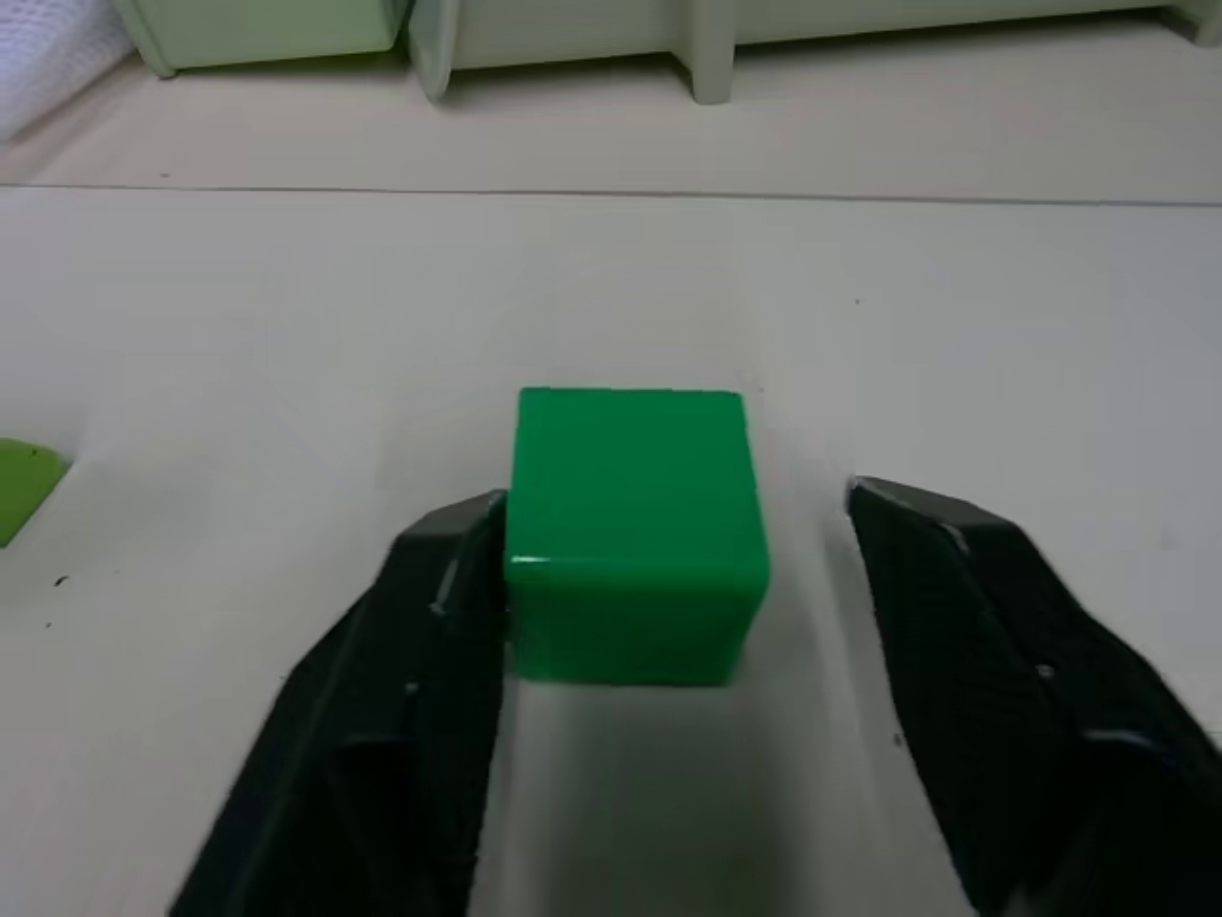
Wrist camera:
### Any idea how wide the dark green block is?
0.029 m

